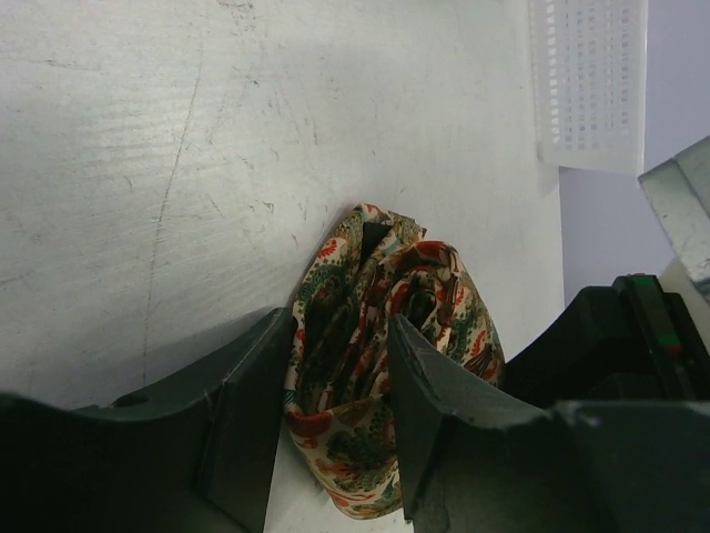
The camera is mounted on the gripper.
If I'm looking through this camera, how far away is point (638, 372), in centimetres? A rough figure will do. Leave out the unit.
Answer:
14
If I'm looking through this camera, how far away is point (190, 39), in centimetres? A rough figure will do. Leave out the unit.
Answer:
12
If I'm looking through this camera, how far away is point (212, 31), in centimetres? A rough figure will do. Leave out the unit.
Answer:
13
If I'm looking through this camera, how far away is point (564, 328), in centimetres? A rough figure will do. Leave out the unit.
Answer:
16
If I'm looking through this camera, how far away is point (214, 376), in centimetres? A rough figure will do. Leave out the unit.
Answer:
9
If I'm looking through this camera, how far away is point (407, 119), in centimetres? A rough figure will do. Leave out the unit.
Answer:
23
